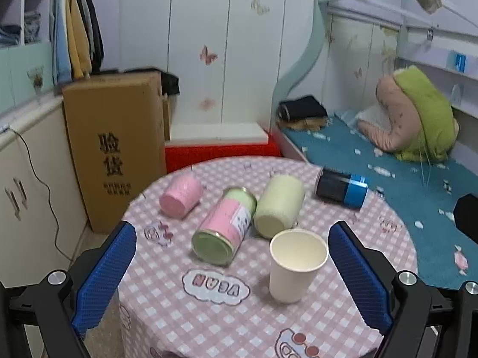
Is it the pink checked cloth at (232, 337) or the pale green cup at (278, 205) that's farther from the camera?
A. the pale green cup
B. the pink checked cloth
A.

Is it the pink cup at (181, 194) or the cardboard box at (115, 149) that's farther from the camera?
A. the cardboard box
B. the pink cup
A.

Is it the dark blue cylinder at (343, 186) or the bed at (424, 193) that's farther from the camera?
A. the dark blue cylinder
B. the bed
B.

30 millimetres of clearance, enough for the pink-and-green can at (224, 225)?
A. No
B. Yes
A.

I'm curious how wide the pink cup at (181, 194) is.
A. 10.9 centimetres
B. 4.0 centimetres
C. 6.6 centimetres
C.

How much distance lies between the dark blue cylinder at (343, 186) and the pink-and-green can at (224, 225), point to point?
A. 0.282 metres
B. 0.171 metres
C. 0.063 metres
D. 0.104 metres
A.

